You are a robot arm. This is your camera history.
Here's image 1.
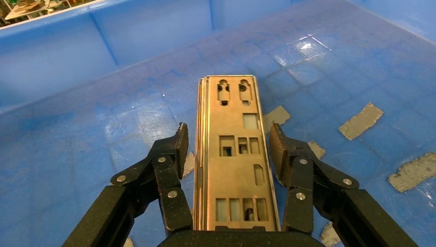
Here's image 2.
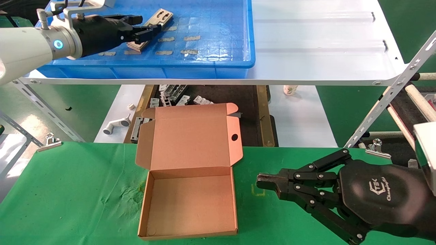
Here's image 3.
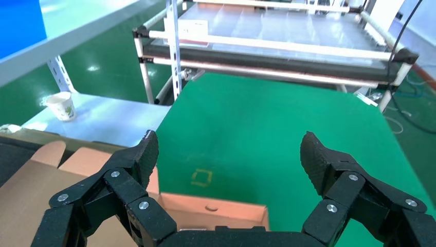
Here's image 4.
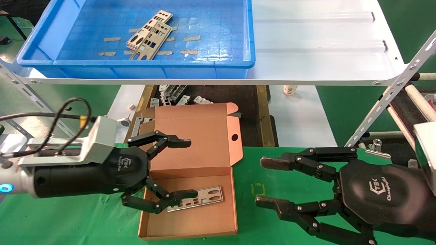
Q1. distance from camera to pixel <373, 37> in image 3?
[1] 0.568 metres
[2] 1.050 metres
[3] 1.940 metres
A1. 2

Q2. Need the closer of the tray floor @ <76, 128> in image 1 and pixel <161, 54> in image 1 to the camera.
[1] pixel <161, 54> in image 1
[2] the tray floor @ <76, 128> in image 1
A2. 2

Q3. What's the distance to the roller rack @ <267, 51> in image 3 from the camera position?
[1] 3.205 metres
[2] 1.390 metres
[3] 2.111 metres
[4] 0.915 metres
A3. 4

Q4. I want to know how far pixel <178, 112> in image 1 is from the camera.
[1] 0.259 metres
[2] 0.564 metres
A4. 1

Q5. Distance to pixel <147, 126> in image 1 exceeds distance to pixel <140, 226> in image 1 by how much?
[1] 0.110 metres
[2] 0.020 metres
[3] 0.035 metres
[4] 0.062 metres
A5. 4

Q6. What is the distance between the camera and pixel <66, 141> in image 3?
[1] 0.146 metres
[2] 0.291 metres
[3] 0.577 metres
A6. 3

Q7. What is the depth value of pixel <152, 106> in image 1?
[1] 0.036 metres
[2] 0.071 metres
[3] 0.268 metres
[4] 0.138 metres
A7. 3

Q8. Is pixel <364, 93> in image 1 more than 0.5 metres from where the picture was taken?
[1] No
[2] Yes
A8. 1

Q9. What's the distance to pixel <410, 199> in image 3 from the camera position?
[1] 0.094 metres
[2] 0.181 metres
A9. 1

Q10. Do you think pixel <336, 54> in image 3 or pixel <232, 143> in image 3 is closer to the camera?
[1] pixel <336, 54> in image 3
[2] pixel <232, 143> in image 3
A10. 2

